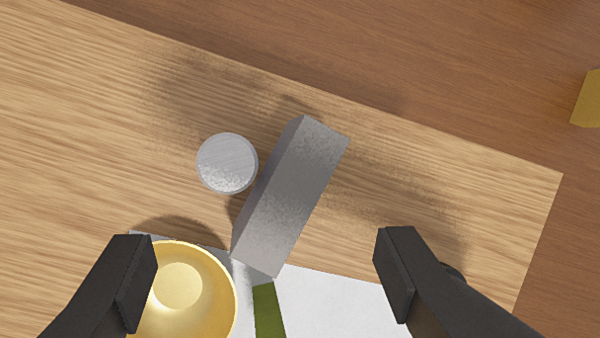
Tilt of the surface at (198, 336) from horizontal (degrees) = 57
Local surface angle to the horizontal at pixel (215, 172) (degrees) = 0
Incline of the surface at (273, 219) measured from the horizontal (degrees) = 0
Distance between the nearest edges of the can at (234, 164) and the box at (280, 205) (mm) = 14
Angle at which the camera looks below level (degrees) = 79
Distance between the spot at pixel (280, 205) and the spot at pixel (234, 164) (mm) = 65
